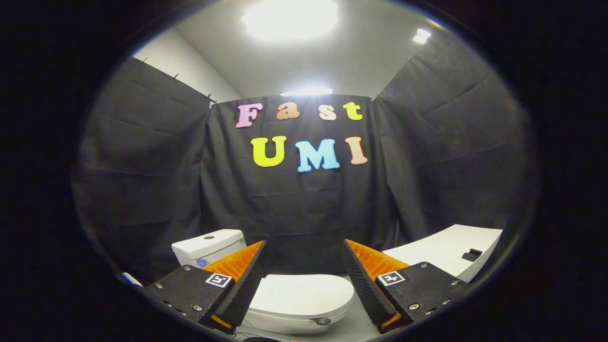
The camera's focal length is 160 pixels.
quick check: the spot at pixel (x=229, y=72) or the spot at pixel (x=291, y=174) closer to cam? the spot at pixel (x=291, y=174)
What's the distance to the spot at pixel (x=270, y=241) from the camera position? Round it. 109 centimetres
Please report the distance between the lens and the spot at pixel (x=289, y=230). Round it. 112 centimetres
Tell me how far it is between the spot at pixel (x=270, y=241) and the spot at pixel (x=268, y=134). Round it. 111 centimetres
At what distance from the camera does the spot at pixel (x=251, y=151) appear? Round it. 134 centimetres
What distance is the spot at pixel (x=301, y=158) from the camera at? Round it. 131 centimetres
